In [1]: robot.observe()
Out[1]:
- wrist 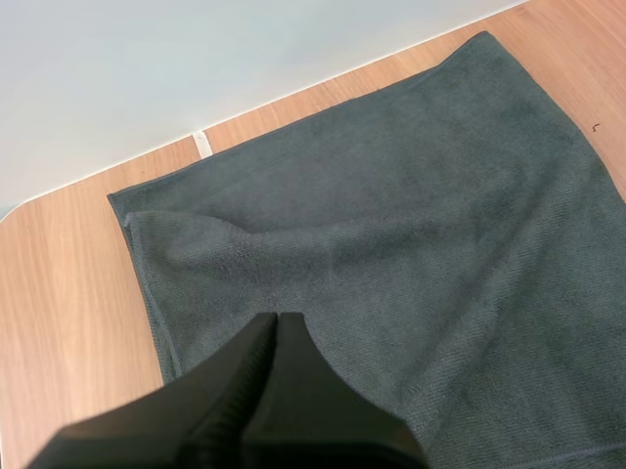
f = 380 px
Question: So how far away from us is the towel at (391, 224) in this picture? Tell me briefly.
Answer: Looks like 30.0 cm.

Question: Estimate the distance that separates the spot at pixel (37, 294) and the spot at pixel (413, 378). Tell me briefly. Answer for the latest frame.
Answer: Best guess: 31.7 cm.

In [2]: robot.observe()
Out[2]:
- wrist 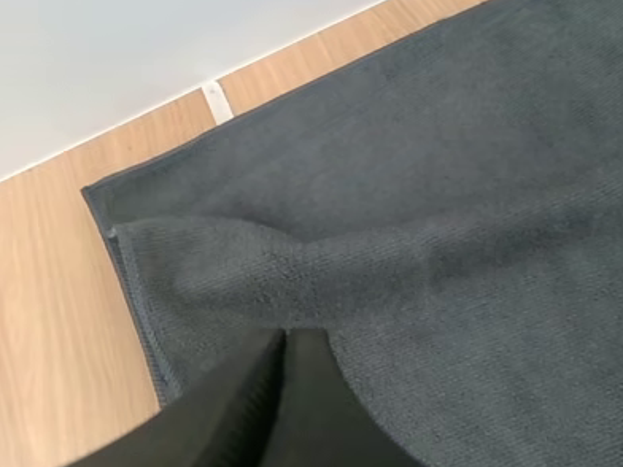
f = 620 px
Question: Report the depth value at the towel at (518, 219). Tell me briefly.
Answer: About 30.4 cm.

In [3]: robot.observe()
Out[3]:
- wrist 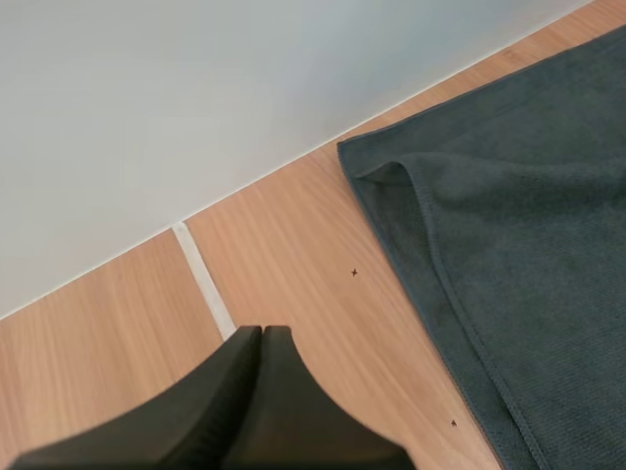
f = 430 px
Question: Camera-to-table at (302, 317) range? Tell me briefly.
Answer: Close to 31.1 cm.

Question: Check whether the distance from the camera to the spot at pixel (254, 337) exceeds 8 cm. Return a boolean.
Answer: True

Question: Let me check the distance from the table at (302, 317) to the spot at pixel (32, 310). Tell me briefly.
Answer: Estimated: 22.9 cm.

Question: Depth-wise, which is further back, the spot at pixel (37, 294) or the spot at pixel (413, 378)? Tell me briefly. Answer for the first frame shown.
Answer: That would be the spot at pixel (37, 294).

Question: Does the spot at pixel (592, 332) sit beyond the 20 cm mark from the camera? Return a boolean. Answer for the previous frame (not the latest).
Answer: True

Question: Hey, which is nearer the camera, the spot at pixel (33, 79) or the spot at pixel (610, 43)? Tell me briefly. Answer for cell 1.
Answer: The spot at pixel (33, 79) is the nearer one.

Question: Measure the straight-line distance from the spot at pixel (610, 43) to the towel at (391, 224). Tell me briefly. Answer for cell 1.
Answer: Roughly 27.0 cm in a straight line.

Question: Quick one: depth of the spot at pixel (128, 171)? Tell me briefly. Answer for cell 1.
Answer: 35.3 cm or so.

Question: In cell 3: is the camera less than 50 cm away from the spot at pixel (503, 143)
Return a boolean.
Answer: True

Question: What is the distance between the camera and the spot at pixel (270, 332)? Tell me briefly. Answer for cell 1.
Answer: It's about 10.5 cm away.

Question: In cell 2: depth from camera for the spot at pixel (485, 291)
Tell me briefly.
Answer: 30.2 cm or so.

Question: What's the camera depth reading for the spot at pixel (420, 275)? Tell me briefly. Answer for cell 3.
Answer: 30.6 cm.

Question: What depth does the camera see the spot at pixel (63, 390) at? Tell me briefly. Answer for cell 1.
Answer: About 29.4 cm.

